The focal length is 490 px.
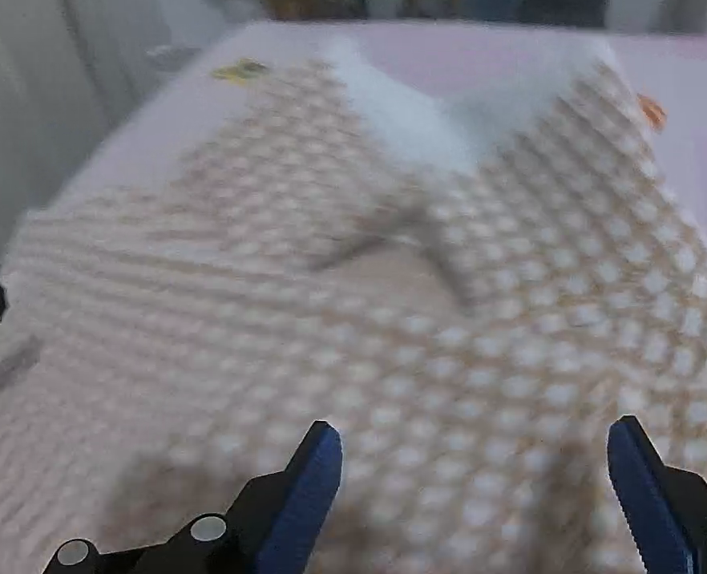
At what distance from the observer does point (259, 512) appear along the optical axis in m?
0.085

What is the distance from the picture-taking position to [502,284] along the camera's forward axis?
176 mm

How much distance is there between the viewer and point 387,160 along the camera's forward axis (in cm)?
21.8

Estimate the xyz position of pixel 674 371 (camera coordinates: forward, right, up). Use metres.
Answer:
(0.131, 0.101, -0.027)

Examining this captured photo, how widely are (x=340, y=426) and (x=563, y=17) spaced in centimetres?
126.0

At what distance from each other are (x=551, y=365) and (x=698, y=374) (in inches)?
1.97

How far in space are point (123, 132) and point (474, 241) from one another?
1.121 ft

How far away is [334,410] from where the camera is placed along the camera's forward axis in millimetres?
156

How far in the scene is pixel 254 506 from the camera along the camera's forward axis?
0.086 metres

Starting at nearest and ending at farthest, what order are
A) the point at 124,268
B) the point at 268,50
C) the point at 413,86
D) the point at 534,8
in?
the point at 124,268 → the point at 413,86 → the point at 268,50 → the point at 534,8

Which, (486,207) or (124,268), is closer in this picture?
(486,207)

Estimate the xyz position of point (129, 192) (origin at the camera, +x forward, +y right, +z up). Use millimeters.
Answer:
(282, -143, 58)

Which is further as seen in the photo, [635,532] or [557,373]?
[557,373]

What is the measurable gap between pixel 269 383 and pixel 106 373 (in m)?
0.090

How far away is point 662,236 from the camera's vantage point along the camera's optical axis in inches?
5.76

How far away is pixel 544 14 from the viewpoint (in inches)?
42.06

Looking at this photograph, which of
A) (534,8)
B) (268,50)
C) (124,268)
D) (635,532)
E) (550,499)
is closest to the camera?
(635,532)

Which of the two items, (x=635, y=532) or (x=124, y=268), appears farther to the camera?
(x=124, y=268)

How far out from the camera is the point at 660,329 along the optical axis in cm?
14.1

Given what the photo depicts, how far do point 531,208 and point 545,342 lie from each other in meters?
0.059

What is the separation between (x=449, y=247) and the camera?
19.3 centimetres

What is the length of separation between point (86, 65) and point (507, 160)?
4.876 ft

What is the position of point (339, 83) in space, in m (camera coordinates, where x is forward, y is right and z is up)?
(0.243, -0.011, 0.105)
